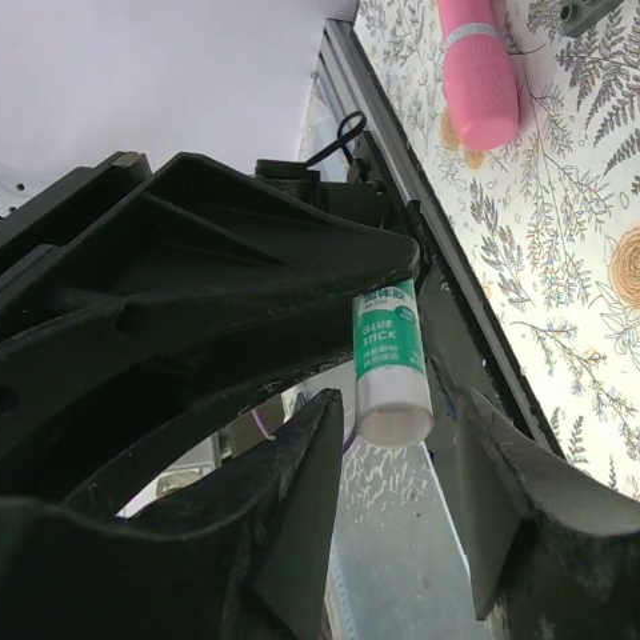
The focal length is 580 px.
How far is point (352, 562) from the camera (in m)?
0.698
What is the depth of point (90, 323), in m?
0.132
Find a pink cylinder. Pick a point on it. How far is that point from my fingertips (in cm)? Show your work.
Where the fingertips would meet: at (398, 397), depth ≈ 14.9 cm
Pink cylinder: at (480, 87), depth ≈ 33.9 cm
Forward = object depth - fingertip depth = 33.9 - 14.9 = 19.0 cm
Right of the fingertips ≈ 4.7 cm
Down from the fingertips ≈ -15.9 cm
Total distance = √(forward² + right² + down²) = √(19.0² + 4.7² + (-15.9)²) = 25.2 cm
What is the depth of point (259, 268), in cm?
16.3
